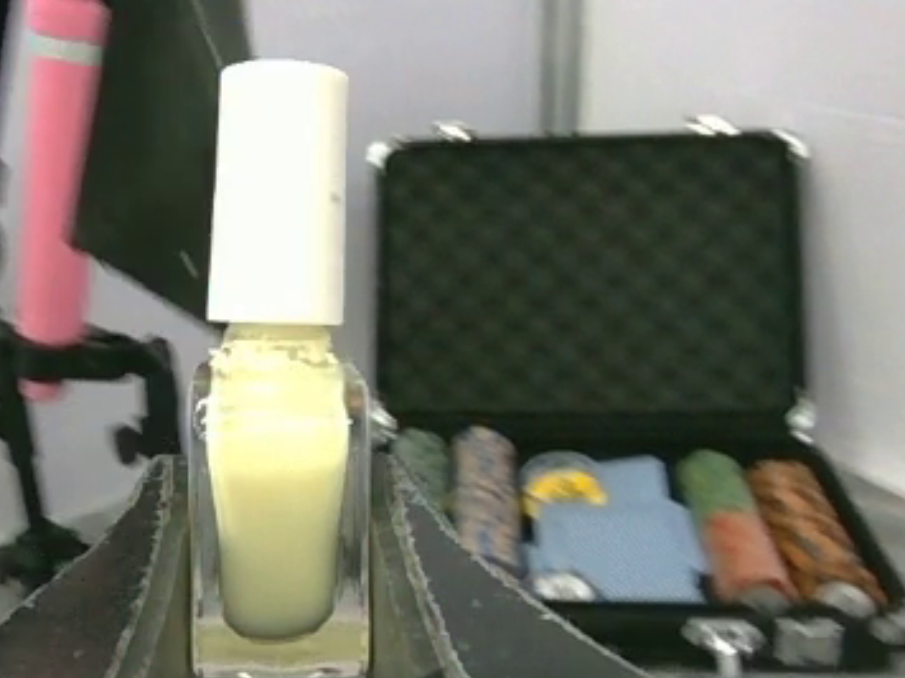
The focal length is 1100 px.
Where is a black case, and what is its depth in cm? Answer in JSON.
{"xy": [593, 275], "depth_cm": 77.7}
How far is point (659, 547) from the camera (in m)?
0.644
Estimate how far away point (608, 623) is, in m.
0.576
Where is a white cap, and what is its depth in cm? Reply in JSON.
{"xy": [285, 97], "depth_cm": 12.5}
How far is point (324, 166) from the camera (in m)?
0.126
